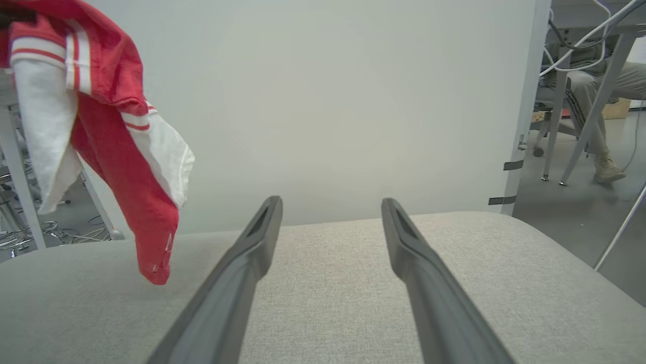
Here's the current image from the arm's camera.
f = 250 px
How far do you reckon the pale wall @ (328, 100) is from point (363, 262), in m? 0.375
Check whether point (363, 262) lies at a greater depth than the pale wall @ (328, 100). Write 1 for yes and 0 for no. 0
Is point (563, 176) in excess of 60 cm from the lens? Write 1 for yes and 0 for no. 1
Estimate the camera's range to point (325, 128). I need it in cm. 59.4
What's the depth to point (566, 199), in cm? 112.7
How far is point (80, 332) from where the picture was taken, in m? 0.277
